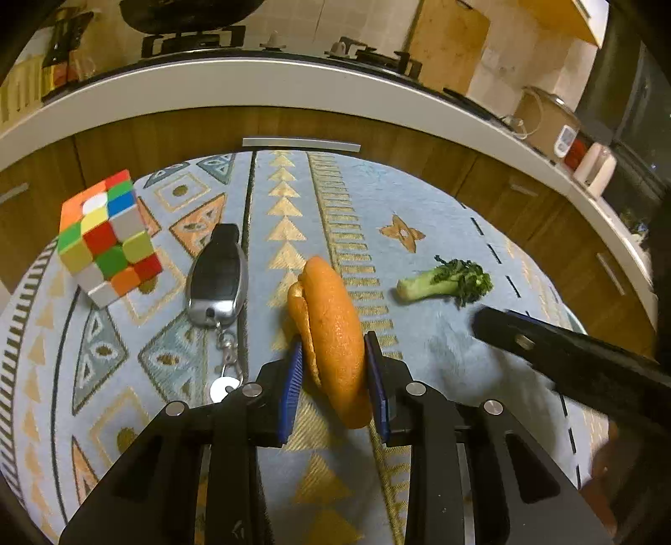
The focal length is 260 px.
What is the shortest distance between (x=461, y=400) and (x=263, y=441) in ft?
0.395

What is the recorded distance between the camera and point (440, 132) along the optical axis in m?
0.293

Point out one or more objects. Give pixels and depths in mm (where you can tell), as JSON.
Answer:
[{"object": "patterned rug", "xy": [377, 188], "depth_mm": 247}, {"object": "key ring", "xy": [218, 276]}, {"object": "stalk", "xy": [444, 281], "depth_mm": 168}, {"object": "white counter", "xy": [293, 84], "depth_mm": 205}, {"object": "curled orange peel", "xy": [331, 318], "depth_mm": 109}]

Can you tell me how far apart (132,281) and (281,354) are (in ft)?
0.343

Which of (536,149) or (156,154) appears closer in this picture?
(156,154)

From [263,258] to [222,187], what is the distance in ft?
0.304

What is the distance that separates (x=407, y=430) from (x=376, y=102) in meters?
0.304

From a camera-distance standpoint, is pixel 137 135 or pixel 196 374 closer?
pixel 196 374

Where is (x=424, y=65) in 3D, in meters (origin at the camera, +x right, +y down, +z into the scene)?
(0.305, -0.732, 0.624)

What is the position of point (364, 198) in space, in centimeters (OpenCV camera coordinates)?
(2.7, -7.4, 23.1)

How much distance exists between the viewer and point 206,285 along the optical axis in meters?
0.129

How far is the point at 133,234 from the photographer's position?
107 mm

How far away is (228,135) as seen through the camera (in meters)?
0.236

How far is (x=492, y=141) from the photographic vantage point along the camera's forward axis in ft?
1.040

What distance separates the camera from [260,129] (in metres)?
0.245

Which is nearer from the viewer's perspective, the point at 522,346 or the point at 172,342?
the point at 522,346

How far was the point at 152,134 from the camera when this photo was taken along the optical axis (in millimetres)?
197

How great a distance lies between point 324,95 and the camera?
0.224 metres
